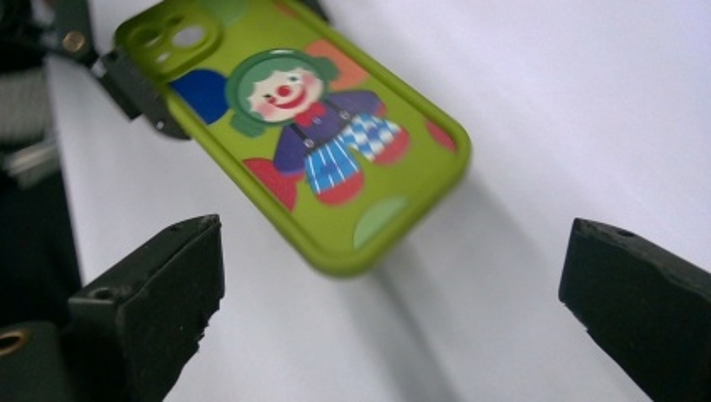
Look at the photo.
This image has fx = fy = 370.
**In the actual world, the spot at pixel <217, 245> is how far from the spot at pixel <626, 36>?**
It comes to 28.7 centimetres.

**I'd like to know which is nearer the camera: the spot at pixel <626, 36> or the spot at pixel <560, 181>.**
Looks like the spot at pixel <560, 181>.

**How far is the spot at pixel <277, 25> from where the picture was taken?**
Around 15.9 centimetres.

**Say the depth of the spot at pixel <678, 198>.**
I'd say 18.7 centimetres.

